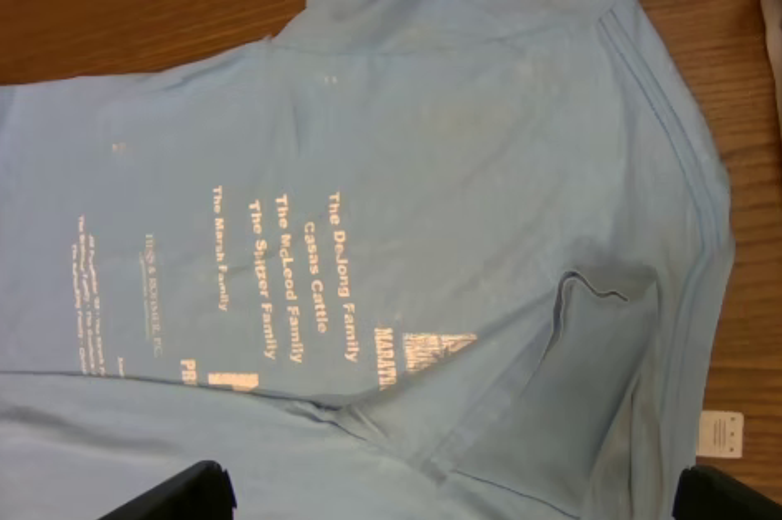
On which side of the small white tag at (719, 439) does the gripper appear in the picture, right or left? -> Left
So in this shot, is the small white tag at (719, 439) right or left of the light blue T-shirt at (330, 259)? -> Right
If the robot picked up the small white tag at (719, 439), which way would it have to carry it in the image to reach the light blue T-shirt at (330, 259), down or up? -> Up
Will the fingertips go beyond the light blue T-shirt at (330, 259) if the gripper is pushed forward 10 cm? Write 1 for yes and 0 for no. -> 0
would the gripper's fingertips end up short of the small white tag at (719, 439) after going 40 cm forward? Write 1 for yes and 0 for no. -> 0
